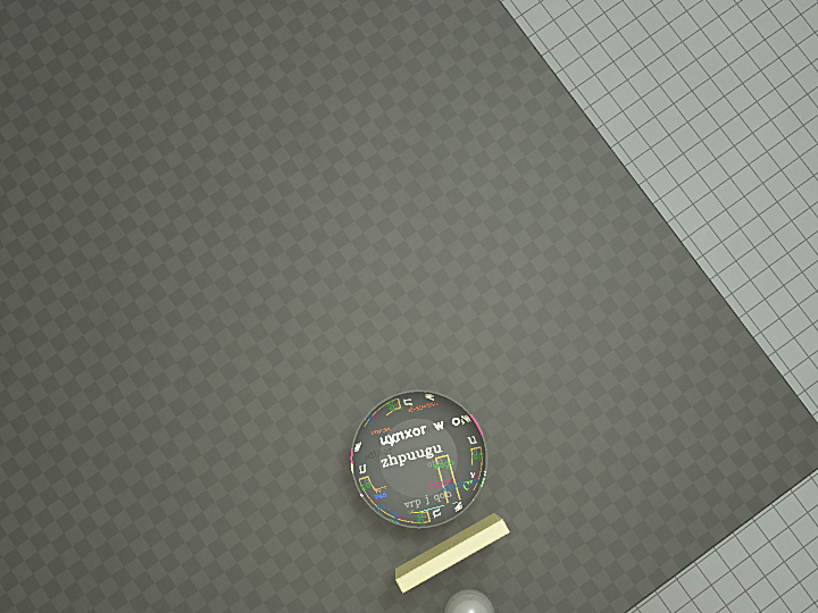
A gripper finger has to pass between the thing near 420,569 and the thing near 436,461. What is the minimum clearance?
~1.5 centimetres
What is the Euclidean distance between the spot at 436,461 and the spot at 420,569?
~10.0 centimetres
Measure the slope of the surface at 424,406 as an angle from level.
~42 deg
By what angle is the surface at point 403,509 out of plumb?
~47 deg
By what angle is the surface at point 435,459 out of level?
~0 deg
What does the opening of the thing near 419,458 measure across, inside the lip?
~10.3 centimetres
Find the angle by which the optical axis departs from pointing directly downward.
~7 deg
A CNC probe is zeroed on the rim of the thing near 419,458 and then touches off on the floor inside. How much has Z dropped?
~2.8 centimetres
